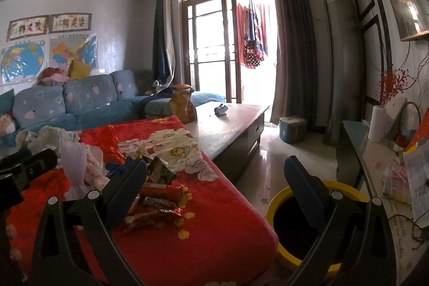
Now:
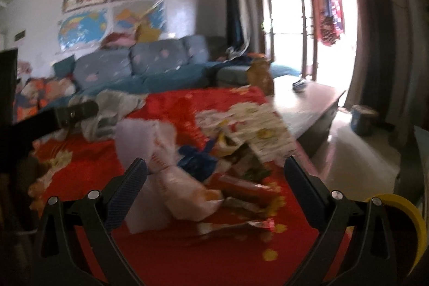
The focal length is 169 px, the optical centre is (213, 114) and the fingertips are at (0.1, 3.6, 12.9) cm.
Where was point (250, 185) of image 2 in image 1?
[159, 185]
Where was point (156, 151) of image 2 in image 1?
[89, 166]
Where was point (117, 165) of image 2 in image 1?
[63, 186]
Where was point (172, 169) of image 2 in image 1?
[101, 178]
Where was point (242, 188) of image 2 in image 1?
[153, 188]
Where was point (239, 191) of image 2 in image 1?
[152, 191]
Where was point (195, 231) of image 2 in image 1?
[124, 222]
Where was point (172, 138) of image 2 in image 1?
[101, 157]
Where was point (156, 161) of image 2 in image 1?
[90, 173]
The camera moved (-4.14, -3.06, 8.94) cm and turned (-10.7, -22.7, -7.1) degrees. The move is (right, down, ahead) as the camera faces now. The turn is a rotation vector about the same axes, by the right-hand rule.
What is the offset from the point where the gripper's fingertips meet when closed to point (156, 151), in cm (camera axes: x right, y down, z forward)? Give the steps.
Match in image 1: (89, 166)
Lens distortion: too large to triangulate
Depth ≈ 22.3 cm
Right of the camera ≈ -7.9 cm
Down from the camera ≈ 5.1 cm
From the fingertips = (right, down, depth) − fingertips = (-7.9, 5.1, 22.3) − (0.1, 3.6, 12.9) = (-8.0, 1.5, 9.4) cm
Between the fingers? no
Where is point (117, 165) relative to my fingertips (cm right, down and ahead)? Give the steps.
Match in image 1: (63, 186)
Lens distortion: too large to triangulate
Depth ≈ 29.6 cm
Right of the camera ≈ -19.8 cm
Down from the camera ≈ 10.5 cm
From the fingertips = (right, down, depth) − fingertips = (-19.8, 10.5, 29.6) − (0.1, 3.6, 12.9) = (-19.9, 6.9, 16.7) cm
Between the fingers? no
